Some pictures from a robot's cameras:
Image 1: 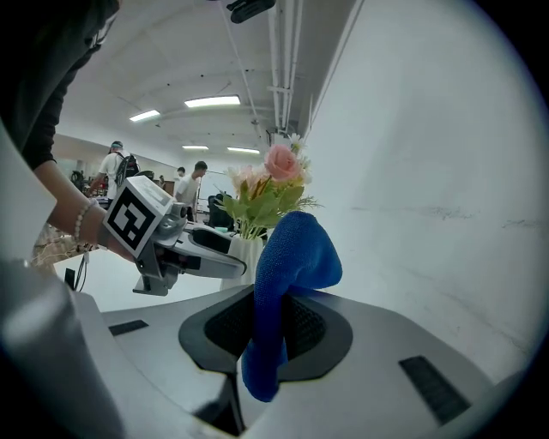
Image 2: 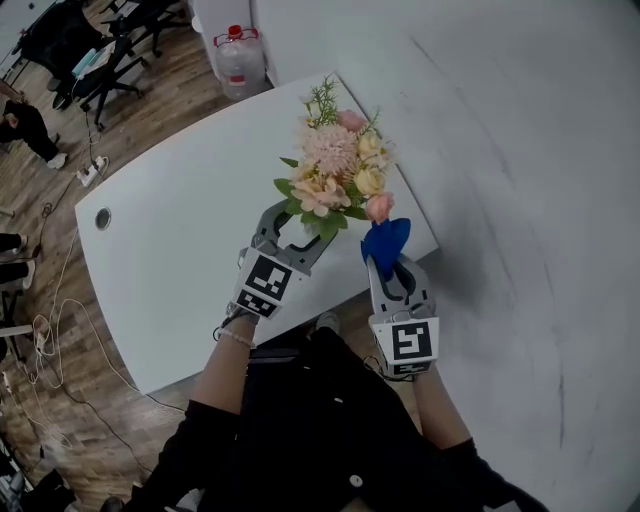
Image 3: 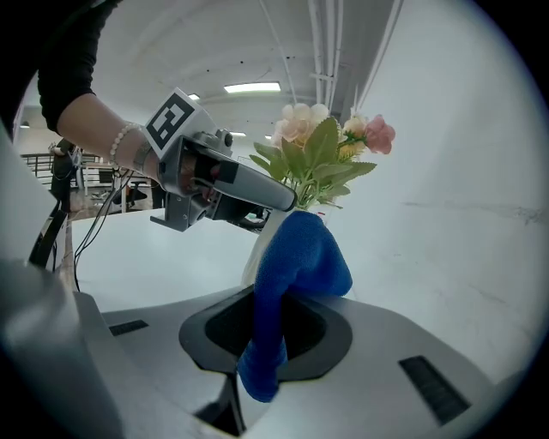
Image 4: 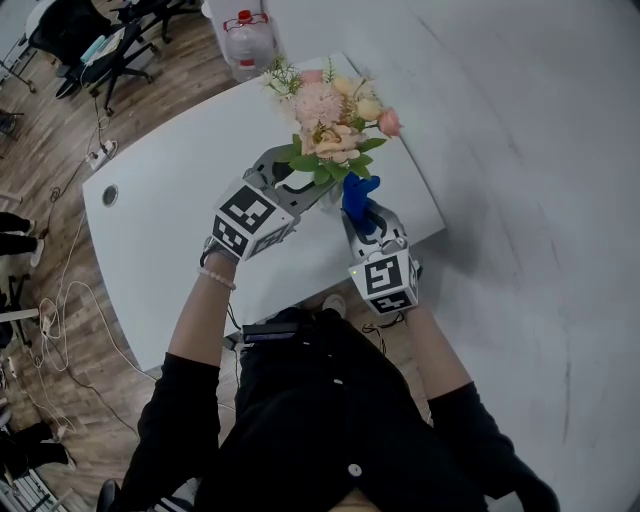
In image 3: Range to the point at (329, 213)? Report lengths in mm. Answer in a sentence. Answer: It's roughly 1256 mm from the lens.
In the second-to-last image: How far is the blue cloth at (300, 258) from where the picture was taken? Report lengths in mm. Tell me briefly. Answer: Roughly 78 mm from the viewpoint.
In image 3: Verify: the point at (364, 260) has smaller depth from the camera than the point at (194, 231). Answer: yes
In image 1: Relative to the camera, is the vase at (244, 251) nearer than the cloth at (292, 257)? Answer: no
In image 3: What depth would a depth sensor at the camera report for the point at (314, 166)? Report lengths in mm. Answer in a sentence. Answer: That's 111 mm.
